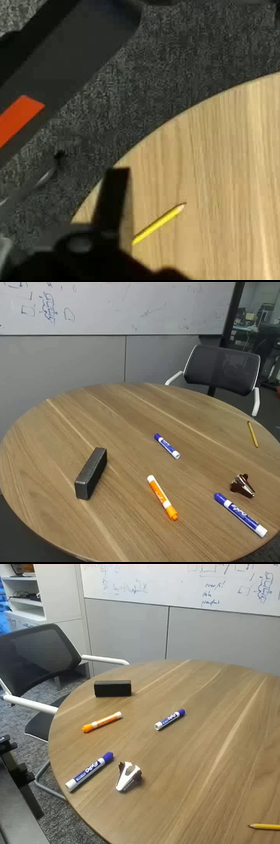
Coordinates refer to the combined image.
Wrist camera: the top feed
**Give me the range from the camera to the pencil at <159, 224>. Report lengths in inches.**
around 27.8in

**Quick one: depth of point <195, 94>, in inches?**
around 54.8in

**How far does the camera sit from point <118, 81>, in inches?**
around 56.0in

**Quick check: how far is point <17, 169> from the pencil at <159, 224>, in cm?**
around 94.0cm

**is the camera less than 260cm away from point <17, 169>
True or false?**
true

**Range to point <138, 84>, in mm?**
around 1414mm

